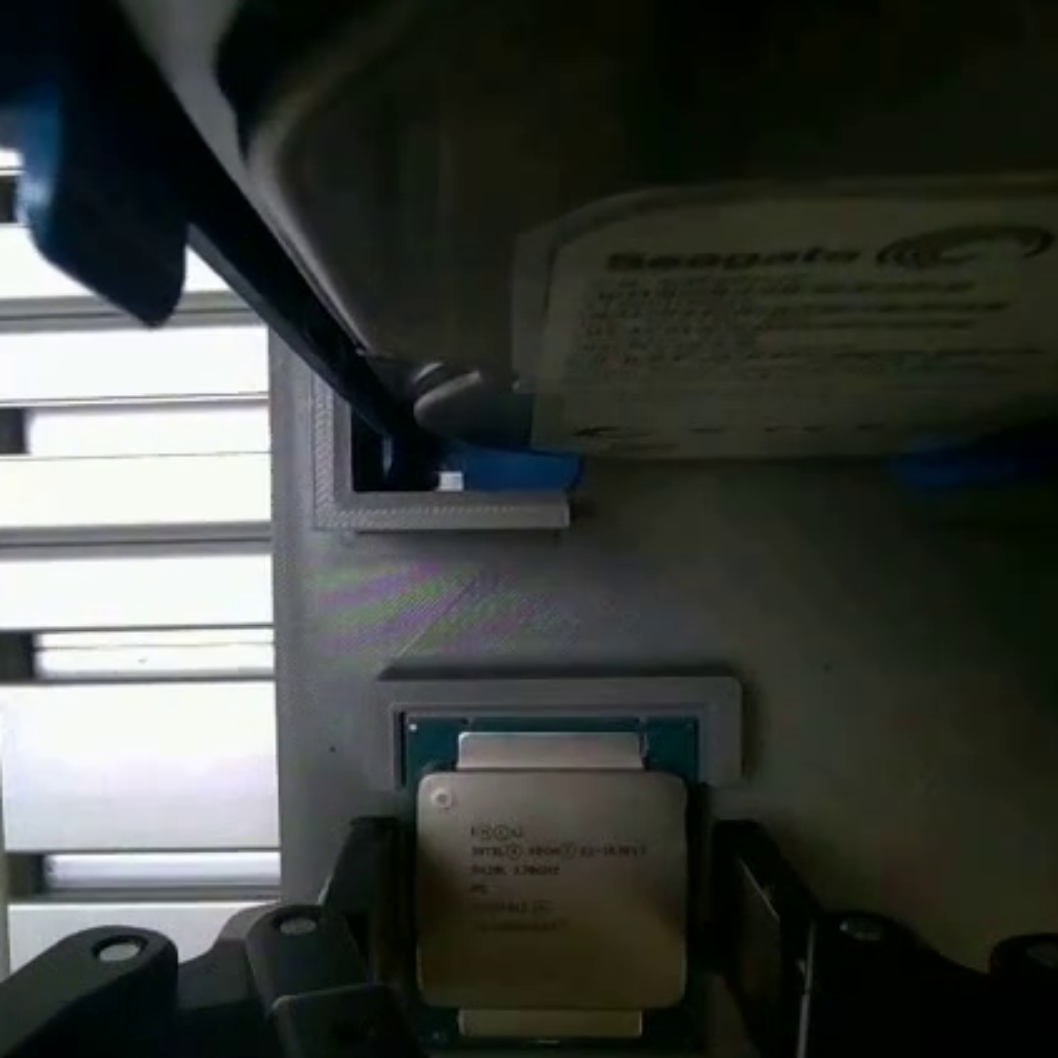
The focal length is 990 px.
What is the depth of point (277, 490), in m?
0.165
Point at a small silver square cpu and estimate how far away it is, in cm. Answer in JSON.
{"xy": [555, 881], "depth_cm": 14.9}
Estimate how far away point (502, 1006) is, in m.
0.151
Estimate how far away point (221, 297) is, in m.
0.171
